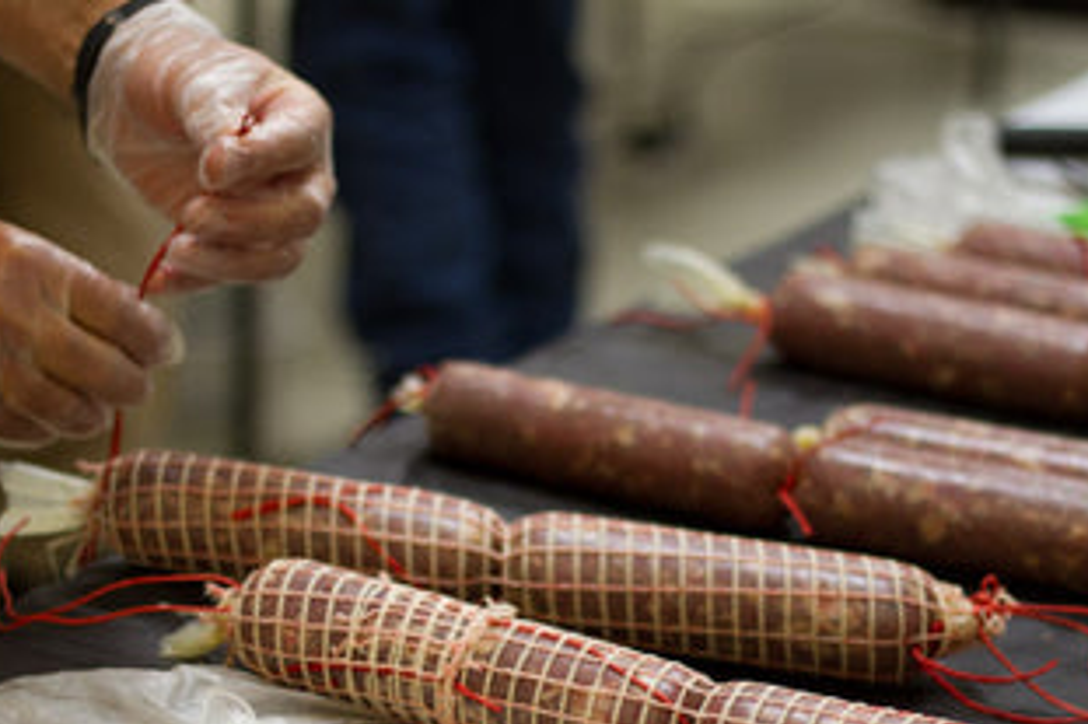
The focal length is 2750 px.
1. Could you estimate how far the salami near (519, 564) is from the camera (centimetres)?
118.2
2. What's the distance to point (820, 519) from the camera position (centimetres)?
125.7
3. does point (491, 578) exceed 300 centimetres in distance from the camera
nope
4. I need the actual distance from point (323, 529) to the salami near (519, 564), not the on-screen one. [centimetres]
8.7
5. i need the depth for point (323, 529)
[centimetres]
119.7
6. What is the distance between the camera and point (659, 718) (centimetres)?
106.9
